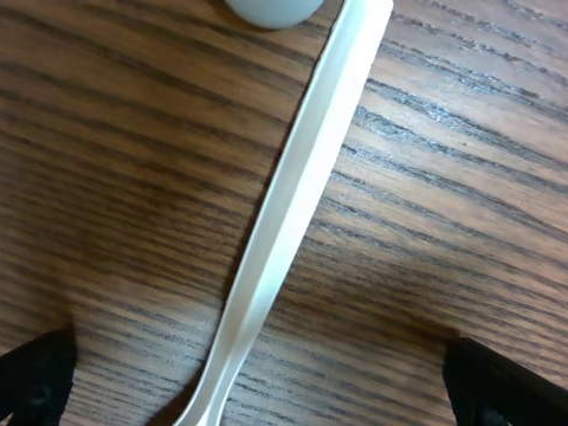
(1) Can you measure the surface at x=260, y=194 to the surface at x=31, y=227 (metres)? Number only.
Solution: 0.054
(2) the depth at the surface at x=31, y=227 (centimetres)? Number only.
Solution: 8.6
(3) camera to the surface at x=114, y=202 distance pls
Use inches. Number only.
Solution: 3.3
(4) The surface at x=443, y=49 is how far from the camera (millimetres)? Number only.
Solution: 80
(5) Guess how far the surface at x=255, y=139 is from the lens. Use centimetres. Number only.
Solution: 8.3
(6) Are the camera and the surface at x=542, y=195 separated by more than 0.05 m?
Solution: yes
